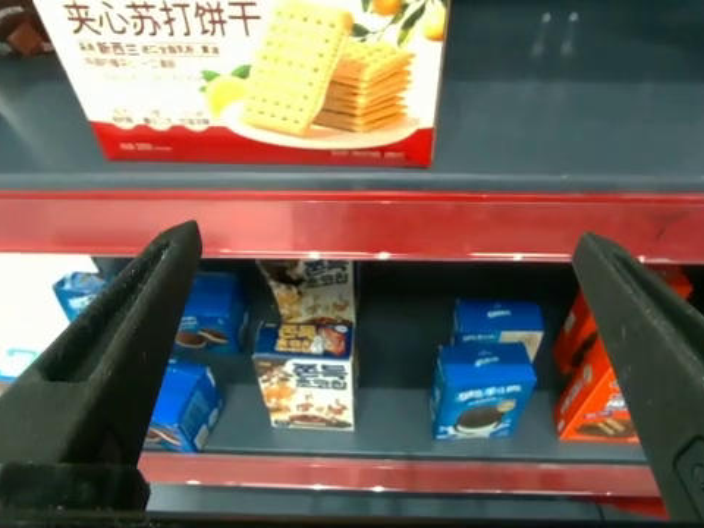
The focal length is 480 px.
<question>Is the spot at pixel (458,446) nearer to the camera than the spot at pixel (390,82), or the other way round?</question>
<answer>the spot at pixel (390,82)</answer>
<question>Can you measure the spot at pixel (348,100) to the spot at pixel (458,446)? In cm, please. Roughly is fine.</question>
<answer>46 centimetres</answer>
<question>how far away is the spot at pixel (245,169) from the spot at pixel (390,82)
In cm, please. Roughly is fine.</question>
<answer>10 centimetres</answer>
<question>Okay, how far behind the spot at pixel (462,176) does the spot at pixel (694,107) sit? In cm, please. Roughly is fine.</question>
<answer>5 centimetres</answer>
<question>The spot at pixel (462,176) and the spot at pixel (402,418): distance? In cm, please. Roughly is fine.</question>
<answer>41 centimetres</answer>
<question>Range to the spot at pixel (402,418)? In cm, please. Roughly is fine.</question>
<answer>60 centimetres</answer>
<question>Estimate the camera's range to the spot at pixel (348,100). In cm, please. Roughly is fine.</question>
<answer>25 centimetres</answer>
